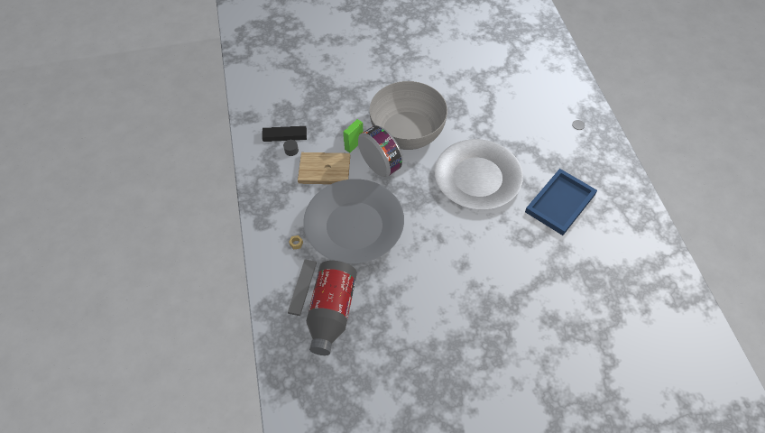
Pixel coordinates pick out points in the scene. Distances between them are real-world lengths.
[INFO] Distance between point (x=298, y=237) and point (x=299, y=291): 95 mm
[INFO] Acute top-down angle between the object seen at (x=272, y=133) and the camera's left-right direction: 3 deg
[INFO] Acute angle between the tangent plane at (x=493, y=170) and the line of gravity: 90 deg
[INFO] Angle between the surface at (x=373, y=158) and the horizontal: 90 deg
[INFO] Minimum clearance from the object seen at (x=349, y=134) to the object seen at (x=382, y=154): 17 mm
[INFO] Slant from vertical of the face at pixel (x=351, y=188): 60 deg
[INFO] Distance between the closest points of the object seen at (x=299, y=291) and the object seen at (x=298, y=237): 25 mm
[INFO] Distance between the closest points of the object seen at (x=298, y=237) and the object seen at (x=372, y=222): 13 mm
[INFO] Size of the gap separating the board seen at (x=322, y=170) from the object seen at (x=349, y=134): 7 mm
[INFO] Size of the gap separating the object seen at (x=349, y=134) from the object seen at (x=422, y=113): 14 mm
